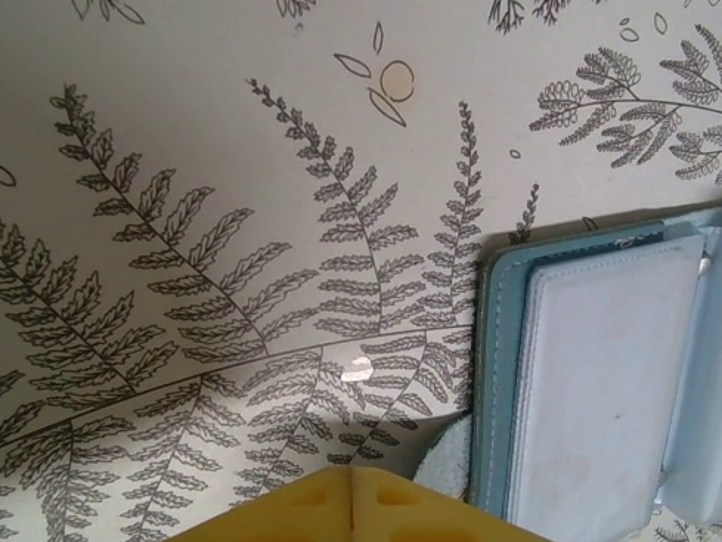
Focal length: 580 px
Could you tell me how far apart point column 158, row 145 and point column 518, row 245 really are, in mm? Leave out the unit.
80
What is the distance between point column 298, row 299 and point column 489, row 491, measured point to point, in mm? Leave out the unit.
76
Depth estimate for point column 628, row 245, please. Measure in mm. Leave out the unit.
145
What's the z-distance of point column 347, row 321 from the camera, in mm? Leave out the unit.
117
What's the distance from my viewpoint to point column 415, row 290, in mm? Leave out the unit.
123
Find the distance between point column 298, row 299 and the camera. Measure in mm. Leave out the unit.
110
